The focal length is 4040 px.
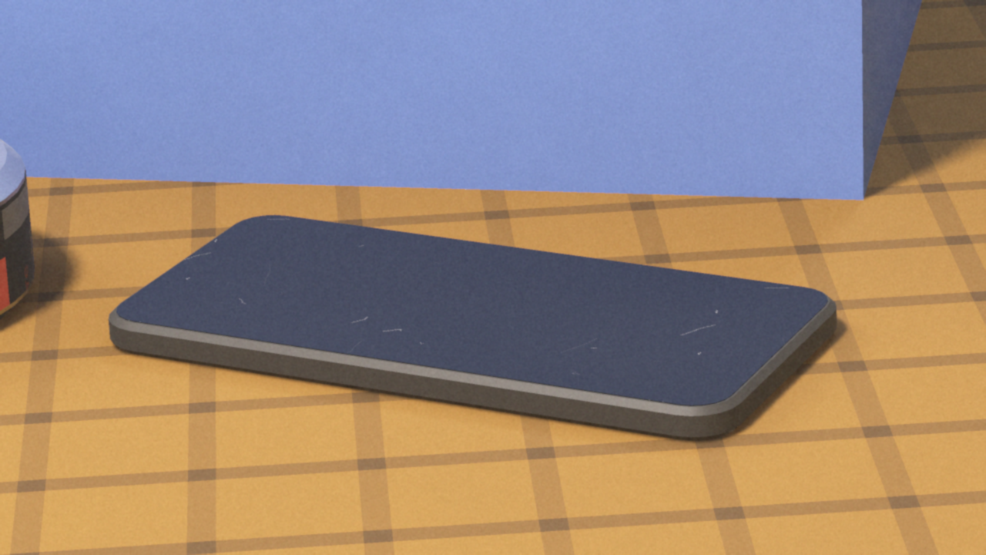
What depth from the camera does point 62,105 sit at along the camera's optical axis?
3.428ft

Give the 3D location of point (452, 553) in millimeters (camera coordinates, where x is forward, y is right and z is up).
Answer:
(833, -8, -57)

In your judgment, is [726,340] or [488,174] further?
[488,174]

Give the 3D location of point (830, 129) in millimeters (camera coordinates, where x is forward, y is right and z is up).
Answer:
(1008, 84, 37)

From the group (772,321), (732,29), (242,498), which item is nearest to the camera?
(242,498)

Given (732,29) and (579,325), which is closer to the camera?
(579,325)

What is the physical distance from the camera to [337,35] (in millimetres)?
1023

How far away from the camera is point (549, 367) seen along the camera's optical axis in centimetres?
90.1

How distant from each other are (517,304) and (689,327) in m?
0.043

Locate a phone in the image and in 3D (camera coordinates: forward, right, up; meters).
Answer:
(480, 325), at (0.925, -0.003, -0.011)

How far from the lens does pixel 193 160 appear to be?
1044mm

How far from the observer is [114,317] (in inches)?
37.03

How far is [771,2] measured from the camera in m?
0.998

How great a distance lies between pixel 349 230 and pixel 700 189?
95 mm

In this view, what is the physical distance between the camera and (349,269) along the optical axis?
37.83 inches

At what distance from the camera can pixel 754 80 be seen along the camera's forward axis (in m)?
1.007

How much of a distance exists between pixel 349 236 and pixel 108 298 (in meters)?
0.060

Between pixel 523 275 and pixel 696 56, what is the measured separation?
0.089 m
